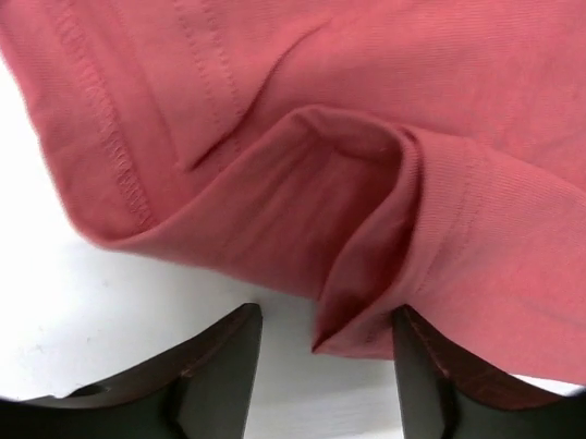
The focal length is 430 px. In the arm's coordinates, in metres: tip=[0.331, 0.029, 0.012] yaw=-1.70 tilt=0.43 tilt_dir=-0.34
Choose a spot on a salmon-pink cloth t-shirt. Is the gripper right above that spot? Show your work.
Salmon-pink cloth t-shirt: at (436, 131)
Spot straight below the gripper: (324, 313)
Offset right in the image ≈ 0.033 m
Offset up in the image ≈ 0.061 m
Image right, in the arm's axes = (cos(yaw), sin(yaw)) = (cos(-1.70), sin(-1.70)) = (-0.129, -0.992)
Image up, in the arm's axes = (-sin(yaw), cos(yaw)) = (0.992, -0.129)
Move = offset right × image right + offset up × image up = 0.033 × (-0.129, -0.992) + 0.061 × (0.992, -0.129) = (0.056, -0.041) m
New position = tip + move = (0.331, 0.029) + (0.056, -0.041) = (0.387, -0.012) m
Distance to move = √(0.056² + (-0.041)²) = 0.069 m
Lined up (within 0.02 m)? 0.069 ≥ 0.02, so no
